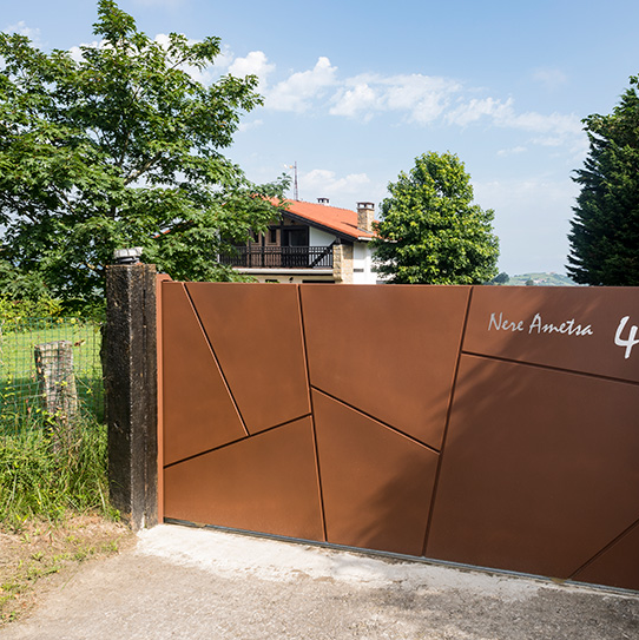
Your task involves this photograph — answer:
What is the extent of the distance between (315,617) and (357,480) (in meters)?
1.01

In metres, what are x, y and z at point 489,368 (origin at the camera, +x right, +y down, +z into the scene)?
(1.04, 0.29, 3.83)

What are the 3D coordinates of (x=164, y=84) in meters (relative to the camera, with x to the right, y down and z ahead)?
(-2.01, -3.05, 7.97)

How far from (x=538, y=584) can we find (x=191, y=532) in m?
2.38

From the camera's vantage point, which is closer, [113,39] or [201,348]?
[201,348]

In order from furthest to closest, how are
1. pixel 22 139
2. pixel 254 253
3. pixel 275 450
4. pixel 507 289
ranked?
pixel 254 253, pixel 22 139, pixel 275 450, pixel 507 289

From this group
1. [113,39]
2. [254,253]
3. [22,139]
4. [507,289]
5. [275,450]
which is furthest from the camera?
[254,253]

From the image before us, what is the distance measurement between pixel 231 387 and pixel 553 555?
2343mm

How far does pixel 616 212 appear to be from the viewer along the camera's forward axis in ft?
81.4

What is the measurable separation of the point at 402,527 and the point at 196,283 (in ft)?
7.30

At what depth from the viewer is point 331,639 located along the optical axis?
3.12m

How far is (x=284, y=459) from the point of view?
438cm

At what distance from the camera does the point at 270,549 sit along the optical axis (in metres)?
4.25

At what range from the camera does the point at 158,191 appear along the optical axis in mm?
7571

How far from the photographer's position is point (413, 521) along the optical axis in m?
4.05

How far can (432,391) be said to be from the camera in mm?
3968

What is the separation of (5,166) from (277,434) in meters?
4.56

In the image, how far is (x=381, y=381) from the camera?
13.5ft

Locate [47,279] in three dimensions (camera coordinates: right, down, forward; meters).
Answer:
(-3.07, -0.45, 7.03)

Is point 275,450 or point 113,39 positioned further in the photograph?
point 113,39

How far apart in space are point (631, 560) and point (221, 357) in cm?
287

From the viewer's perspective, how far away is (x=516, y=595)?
11.7 feet
